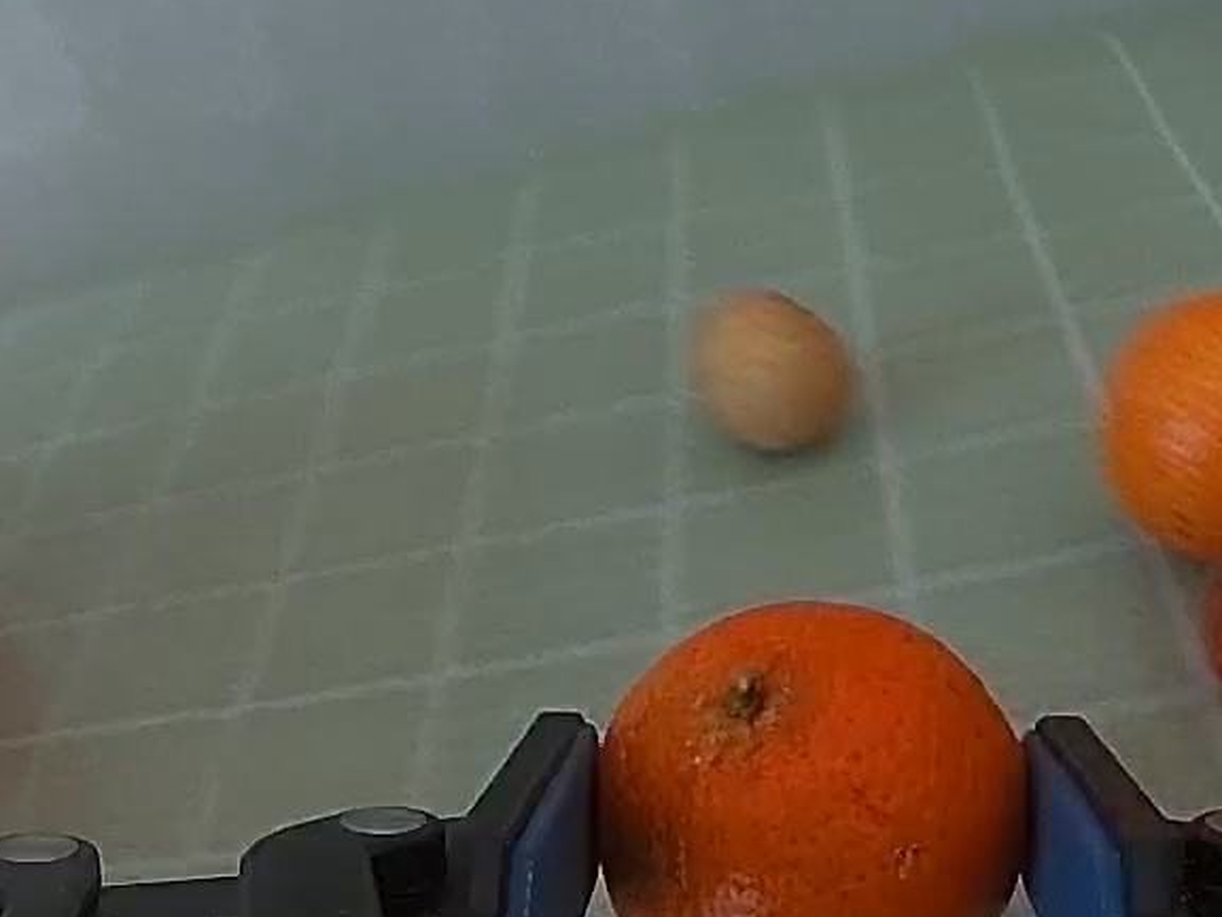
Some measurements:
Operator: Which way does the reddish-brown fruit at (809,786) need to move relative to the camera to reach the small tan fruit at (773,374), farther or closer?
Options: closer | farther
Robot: farther
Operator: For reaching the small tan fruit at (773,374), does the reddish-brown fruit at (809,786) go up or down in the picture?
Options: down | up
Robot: up
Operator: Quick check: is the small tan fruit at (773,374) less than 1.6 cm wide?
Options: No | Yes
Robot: No
